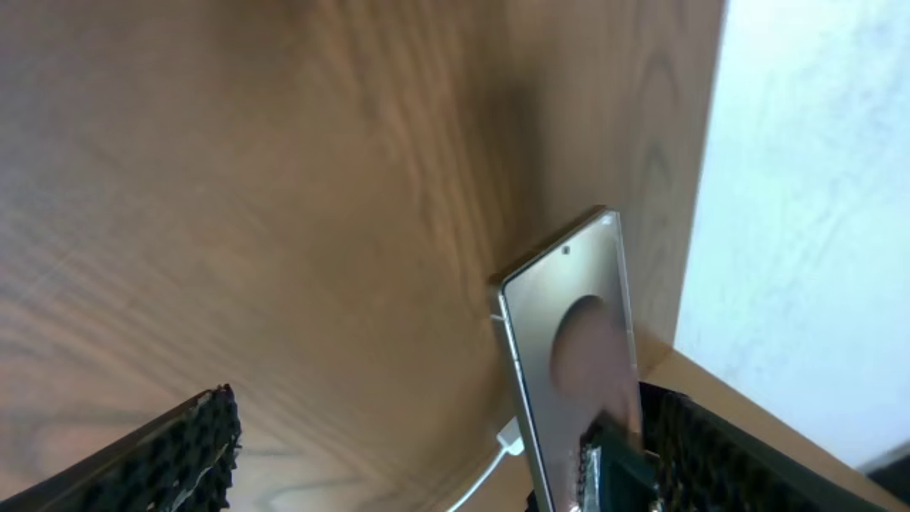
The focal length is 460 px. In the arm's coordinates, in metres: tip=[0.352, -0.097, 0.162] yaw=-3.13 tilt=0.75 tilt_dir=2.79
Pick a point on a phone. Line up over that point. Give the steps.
Phone: pixel (560, 312)
Spot straight below the gripper: (191, 134)
Error right in the image ≈ 0.081 m
Error up in the image ≈ -0.047 m
Image right, in the arm's axes = (cos(yaw), sin(yaw)) = (cos(-3.13), sin(-3.13)) = (-1.000, -0.012)
Image up, in the arm's axes = (-sin(yaw), cos(yaw)) = (0.012, -1.000)
Move = error right × image right + error up × image up = 0.081 × (-1.000, -0.012) + (-0.047) × (0.012, -1.000) = (-0.082, 0.046) m
New position = tip + move = (0.352, -0.097) + (-0.082, 0.046) = (0.270, -0.051) m
Length of the move = √((-0.082)² + 0.046²) = 0.094 m
Lined up to begin with (within 0.02 m)? 0.094 ≥ 0.02, so no
